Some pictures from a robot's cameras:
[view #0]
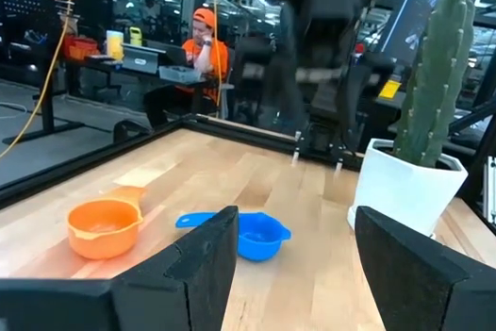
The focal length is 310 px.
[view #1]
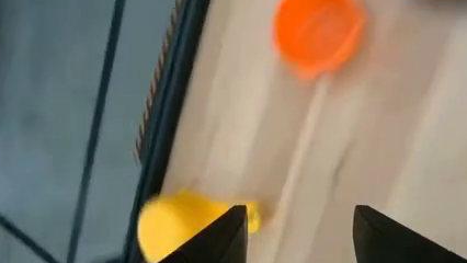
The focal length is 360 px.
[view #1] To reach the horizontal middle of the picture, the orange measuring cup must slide left.
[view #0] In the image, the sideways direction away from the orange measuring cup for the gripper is right.
